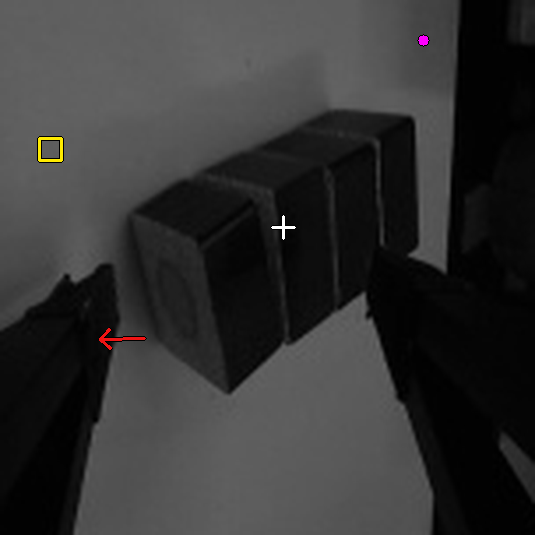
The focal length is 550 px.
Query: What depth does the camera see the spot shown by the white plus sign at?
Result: 16.0cm
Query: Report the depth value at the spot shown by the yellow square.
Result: 14.6cm
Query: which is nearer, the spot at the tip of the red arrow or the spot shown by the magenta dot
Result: The spot at the tip of the red arrow
